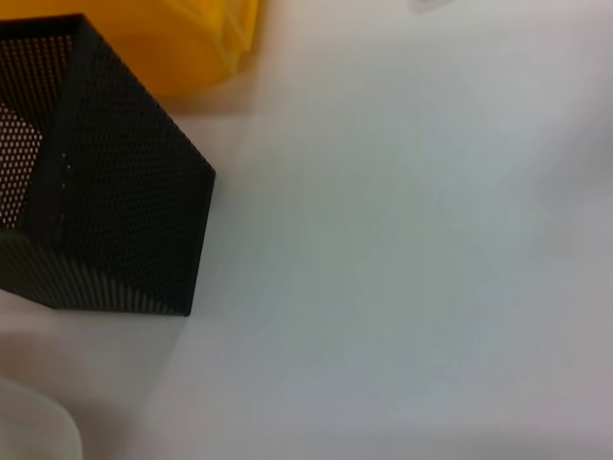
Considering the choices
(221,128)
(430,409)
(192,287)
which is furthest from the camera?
(221,128)

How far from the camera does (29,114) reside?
0.235 meters

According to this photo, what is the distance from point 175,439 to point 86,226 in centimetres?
10.7

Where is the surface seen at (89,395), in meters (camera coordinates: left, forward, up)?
(0.092, 0.258, -0.071)

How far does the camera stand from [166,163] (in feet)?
0.744

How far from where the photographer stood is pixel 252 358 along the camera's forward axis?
0.804ft

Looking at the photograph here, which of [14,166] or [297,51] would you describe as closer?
[14,166]

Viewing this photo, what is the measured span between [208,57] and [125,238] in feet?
0.316

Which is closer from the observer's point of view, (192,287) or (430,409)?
(430,409)

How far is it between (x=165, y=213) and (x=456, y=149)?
0.419 ft

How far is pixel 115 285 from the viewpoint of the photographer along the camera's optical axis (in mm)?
207

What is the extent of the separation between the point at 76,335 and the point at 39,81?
11.7 centimetres

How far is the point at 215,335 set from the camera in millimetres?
253

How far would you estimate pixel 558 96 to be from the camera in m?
0.254

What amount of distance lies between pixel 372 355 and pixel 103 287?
0.348 feet

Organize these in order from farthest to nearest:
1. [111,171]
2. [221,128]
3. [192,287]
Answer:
1. [221,128]
2. [192,287]
3. [111,171]

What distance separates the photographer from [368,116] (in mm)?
274

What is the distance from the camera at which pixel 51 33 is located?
0.191m

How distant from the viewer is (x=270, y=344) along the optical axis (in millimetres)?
245

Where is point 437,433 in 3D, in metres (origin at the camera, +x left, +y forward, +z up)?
(-0.051, 0.217, -0.074)

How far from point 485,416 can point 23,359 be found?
0.669 ft

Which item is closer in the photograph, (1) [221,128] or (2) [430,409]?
(2) [430,409]

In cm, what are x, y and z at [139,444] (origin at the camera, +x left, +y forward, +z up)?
(6.7, 24.4, -8.8)
